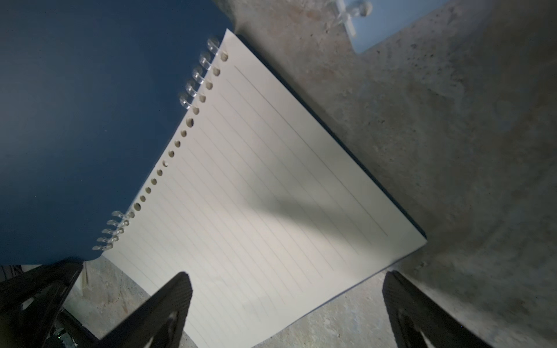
> After rotating the image 360 degrees, does the navy notebook located at (97, 62) appear to the left of the cream notebook located at (264, 213)?
Options: no | yes
yes
> If you slide a sheet of paper down over the printed photo from its top edge, which of the cream notebook located at (264, 213) or the navy notebook located at (97, 62) gets hidden first?
Options: the navy notebook | the cream notebook
the navy notebook
> Which direction, left or right in the image, do you nudge the cream notebook located at (264, 213) to move it nearer the navy notebook located at (97, 62)?
Options: right | left
left
